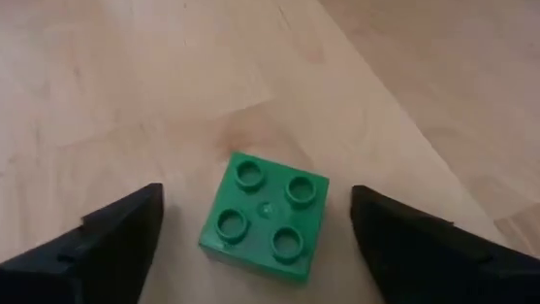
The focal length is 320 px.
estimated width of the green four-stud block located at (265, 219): 3 cm
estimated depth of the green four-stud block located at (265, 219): 9 cm
